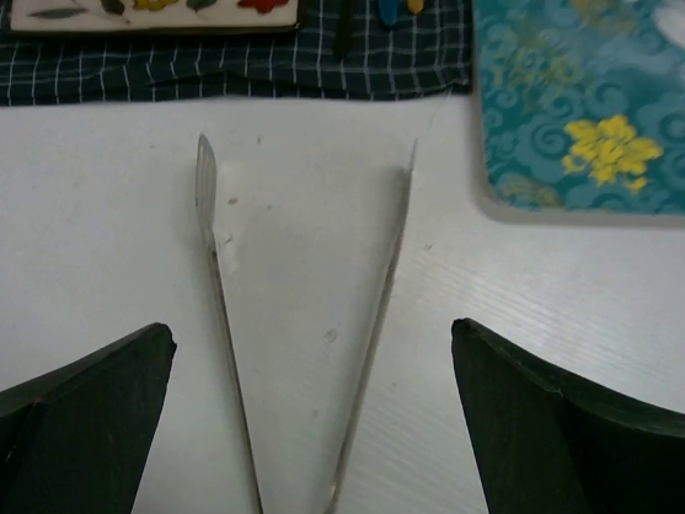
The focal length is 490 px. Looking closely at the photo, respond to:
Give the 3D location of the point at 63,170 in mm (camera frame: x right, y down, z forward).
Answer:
(-187, -58, 319)

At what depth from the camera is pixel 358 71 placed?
33.9cm

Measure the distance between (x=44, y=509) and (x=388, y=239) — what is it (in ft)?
0.81

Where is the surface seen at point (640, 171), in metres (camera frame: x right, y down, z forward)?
(0.193, -0.055, 0.320)

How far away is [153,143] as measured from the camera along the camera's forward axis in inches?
12.81

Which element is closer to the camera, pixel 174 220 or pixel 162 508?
pixel 162 508

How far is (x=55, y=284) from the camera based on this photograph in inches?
11.70

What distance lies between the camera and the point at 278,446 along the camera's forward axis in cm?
27.3

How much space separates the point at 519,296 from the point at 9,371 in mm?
312

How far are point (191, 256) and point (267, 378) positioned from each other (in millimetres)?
90

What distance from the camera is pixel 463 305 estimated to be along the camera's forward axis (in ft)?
0.98

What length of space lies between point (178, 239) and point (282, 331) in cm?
8.9

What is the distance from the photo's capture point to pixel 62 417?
0.09 m

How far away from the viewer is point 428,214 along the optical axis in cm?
31.4

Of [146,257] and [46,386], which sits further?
[146,257]

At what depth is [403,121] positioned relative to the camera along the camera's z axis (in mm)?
333

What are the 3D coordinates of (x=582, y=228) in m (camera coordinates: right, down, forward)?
(0.153, -0.018, 0.313)

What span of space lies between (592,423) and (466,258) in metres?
0.24

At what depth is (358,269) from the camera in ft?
0.99

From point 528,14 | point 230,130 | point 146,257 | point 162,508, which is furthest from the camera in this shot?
point 528,14

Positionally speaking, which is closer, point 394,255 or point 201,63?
point 394,255

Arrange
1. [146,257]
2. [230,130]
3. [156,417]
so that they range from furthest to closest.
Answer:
[230,130] > [146,257] > [156,417]

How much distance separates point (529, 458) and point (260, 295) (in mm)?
222
